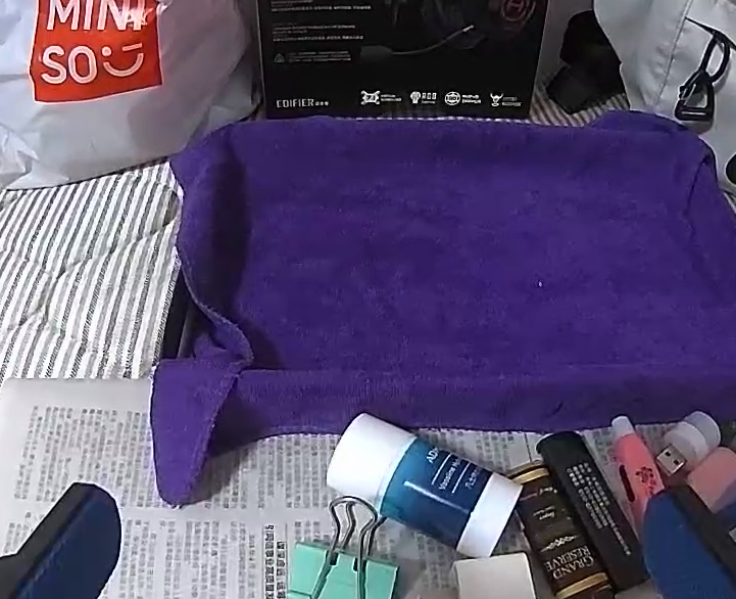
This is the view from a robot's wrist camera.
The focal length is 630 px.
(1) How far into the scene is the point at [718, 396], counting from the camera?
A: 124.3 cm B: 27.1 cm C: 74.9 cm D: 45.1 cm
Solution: B
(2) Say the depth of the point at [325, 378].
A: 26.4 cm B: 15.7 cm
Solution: A
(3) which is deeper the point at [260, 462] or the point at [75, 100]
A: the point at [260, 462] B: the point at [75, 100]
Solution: B
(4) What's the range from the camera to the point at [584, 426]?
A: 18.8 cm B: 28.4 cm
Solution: B
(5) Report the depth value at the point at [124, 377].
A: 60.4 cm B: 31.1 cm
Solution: B
